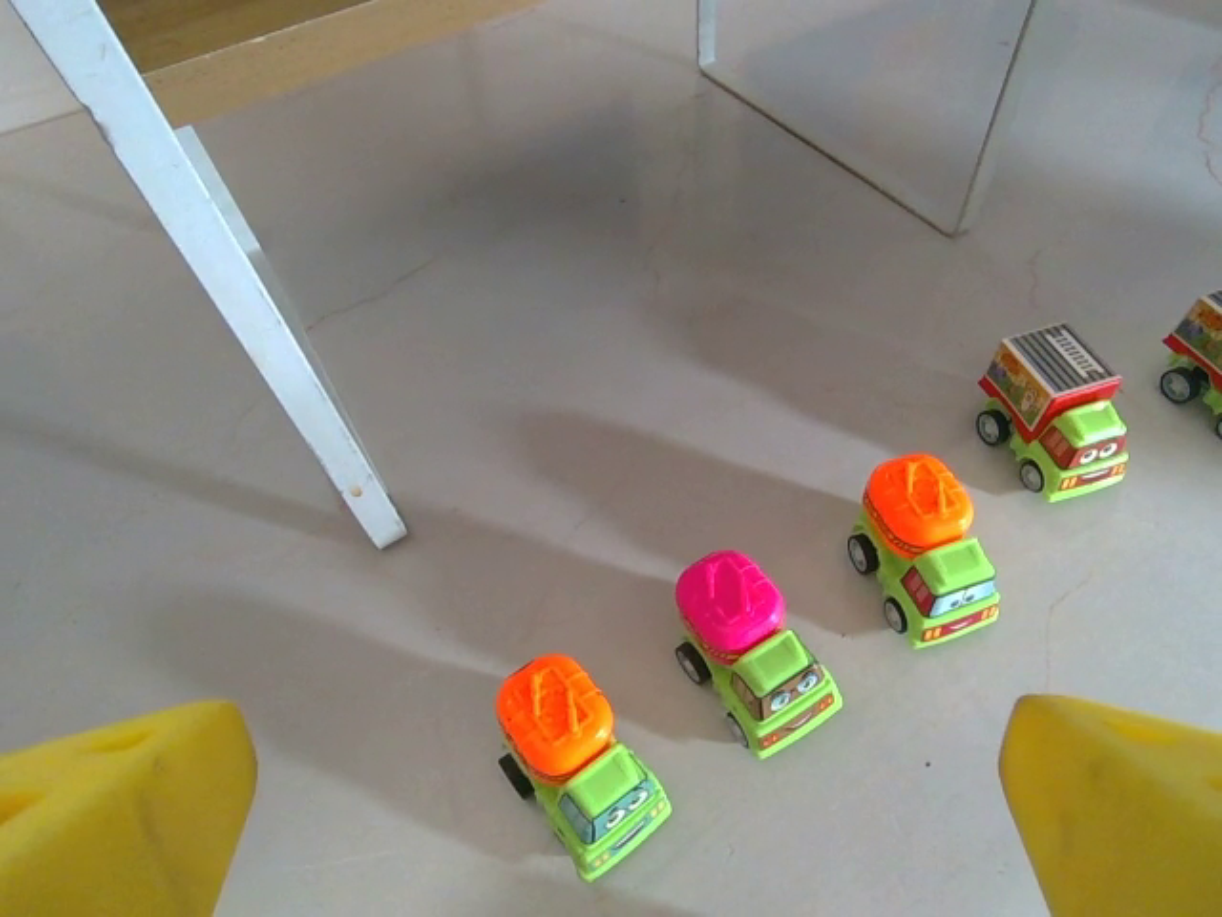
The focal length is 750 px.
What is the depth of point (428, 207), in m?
0.386
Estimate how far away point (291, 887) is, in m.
0.201
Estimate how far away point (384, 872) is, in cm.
20.2
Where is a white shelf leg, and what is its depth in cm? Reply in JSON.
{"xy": [73, 33], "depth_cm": 12.8}
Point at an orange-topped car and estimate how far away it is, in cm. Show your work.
Pixel: (909, 539)
Edge pixels: (887, 463), (947, 638)
Apparent size = √((947 − 887)² + (638 − 463)²) = 185 px
True size ≈ 5.4 cm
Depth = focal length × true size / apparent size = 750 × 5.4 / 185 = 21.9 cm
